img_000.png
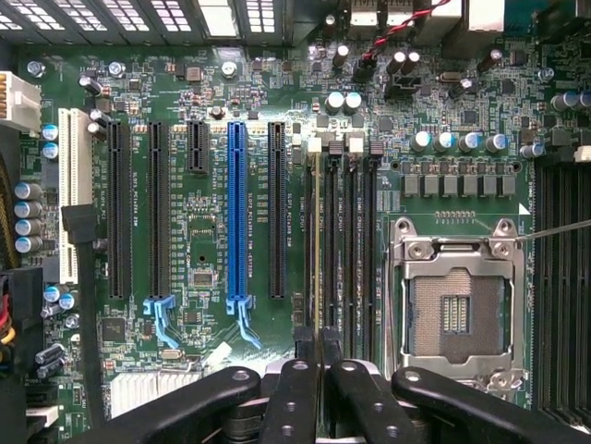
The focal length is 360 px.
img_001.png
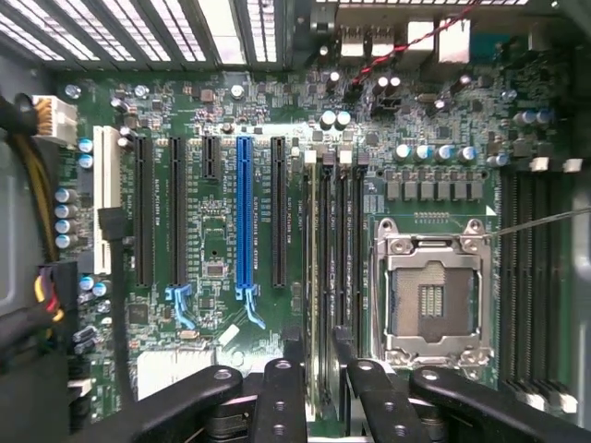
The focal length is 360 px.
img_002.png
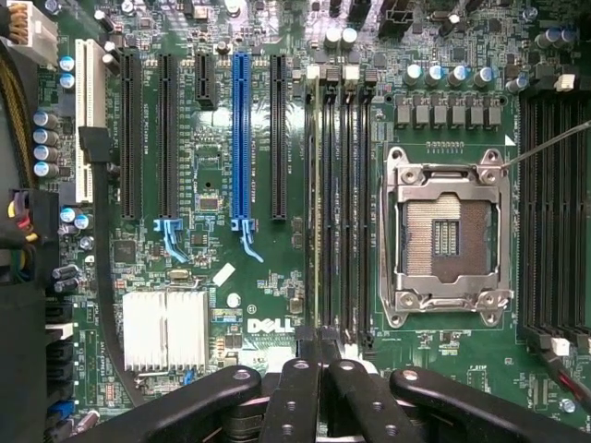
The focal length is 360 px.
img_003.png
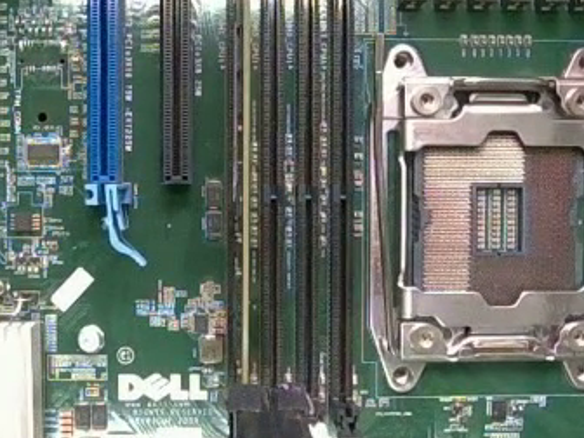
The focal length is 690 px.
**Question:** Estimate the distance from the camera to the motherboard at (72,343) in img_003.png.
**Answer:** 19.8 centimetres

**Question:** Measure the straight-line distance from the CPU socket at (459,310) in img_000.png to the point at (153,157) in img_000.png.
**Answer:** 17.8 centimetres

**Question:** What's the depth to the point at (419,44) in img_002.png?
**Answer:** 20.7 centimetres

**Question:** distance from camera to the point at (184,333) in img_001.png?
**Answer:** 22.1 centimetres

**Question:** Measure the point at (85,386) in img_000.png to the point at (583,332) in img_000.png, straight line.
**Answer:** 26.5 centimetres

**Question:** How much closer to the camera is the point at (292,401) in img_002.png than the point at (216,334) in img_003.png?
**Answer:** 11.7 centimetres

